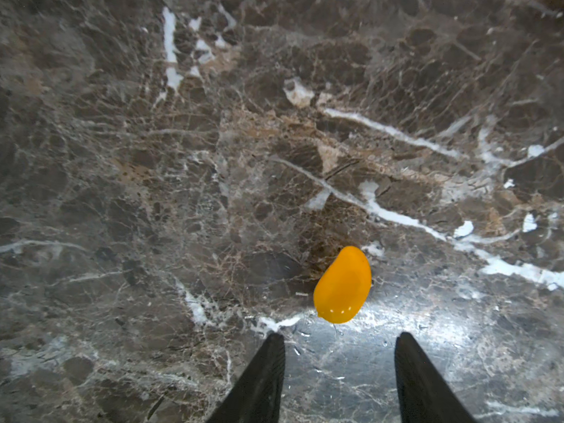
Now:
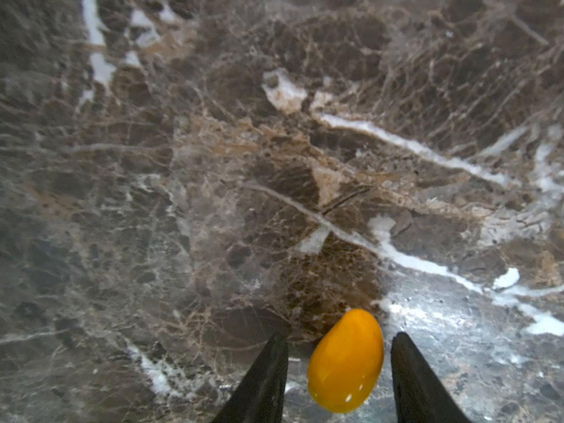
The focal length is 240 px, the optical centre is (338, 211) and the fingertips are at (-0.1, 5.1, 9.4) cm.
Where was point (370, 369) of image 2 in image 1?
[359, 291]
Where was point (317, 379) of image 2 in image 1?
[320, 299]
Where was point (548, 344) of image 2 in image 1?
[500, 283]
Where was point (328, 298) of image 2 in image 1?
[329, 244]
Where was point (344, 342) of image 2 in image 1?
[340, 271]
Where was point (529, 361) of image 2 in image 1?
[486, 297]
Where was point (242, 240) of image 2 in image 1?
[266, 199]
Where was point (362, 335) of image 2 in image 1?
[354, 264]
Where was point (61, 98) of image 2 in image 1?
[144, 98]
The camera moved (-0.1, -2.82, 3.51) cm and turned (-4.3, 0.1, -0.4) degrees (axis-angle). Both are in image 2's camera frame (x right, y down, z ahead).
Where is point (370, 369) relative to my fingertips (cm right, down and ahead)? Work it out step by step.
In image 1: (359, 291)
Lens distortion: small
Without the rotation = (359, 291) rotated by (4.3, -0.1, 0.4) degrees = (358, 272)
Disparity in y = 272 - 369 = -97 px
Pixels from centre = 272 - 211 = 61 px
Depth = (focal length · move down - pixels from centre · move ahead) / disparity = (240 · (-2.82) - 61 · 3.51) / (-97) = (-676.8 - 214.11) / (-97) = -890.91 / (-97) = 9.2 cm
Right of the camera ≈ 1.2 cm
Down from the camera ≈ 5.6 cm
From the fingertips = (right, down, depth) - fingertips = (1.2, 5.6, 9.2) - (-0.1, 5.1, 9.4) = (1.3, 0.5, -0.2) cm
Would closing now pinch that exact spot? yes
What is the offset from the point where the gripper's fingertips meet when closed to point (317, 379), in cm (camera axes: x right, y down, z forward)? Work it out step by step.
In image 1: (320, 299)
Lens distortion: small
Without the rotation = (320, 299) rotated by (4.3, -0.1, 0.4) degrees = (319, 279)
Disparity in y = 279 - 379 = -100 px
Pixels from centre = 279 - 211 = 68 px
Depth = (focal length · move down - pixels from centre · move ahead) / disparity = (240 · (-2.82) - 68 · 3.51) / (-100) = (-676.8 - 238.68) / (-100) = -915.48 / (-100) = 9.2 cm
Right of the camera ≈ -0.8 cm
Down from the camera ≈ 6.0 cm
From the fingertips = (right, down, depth) - fingertips = (-0.8, 6.0, 9.2) - (-0.1, 5.1, 9.4) = (-0.7, 0.9, -0.2) cm
Would closing now pinch that exact spot? yes
